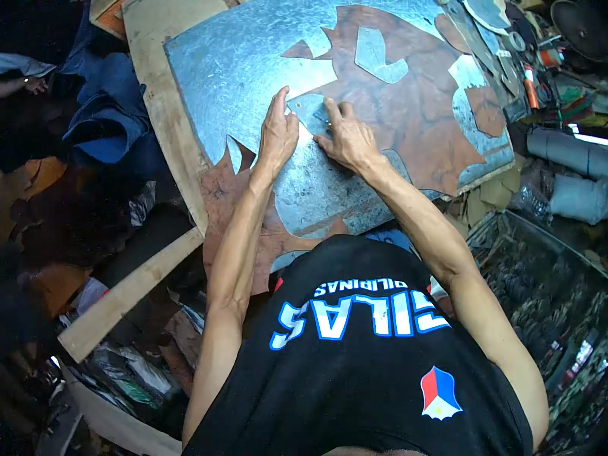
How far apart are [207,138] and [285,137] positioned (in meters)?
0.193

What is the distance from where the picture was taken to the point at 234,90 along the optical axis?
16.22 inches

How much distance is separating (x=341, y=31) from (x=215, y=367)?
2.111 ft

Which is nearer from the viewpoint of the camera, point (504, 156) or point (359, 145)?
point (359, 145)

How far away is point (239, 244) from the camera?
0.335 m

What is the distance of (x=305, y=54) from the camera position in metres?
0.396

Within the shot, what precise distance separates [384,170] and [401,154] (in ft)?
0.480

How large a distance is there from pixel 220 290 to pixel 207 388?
148 mm

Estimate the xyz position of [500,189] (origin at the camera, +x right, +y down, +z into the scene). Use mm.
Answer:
(1445, -280, 1247)

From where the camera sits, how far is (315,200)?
475 mm

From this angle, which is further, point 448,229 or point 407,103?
point 407,103

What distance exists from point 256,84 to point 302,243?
1.151 feet

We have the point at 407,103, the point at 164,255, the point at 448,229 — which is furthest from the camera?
the point at 407,103

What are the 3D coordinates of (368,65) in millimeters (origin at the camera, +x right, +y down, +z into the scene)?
(138, -349, 400)

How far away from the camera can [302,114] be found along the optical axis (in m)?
0.430

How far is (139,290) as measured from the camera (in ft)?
0.851

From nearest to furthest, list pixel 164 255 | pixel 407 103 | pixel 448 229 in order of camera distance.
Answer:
pixel 448 229 → pixel 164 255 → pixel 407 103

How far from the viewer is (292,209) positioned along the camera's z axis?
0.478 meters

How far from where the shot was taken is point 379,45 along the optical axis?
388mm

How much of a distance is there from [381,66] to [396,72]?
3.6cm

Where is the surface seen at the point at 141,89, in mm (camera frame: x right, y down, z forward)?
(-382, -327, 377)

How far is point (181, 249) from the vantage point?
0.399 m
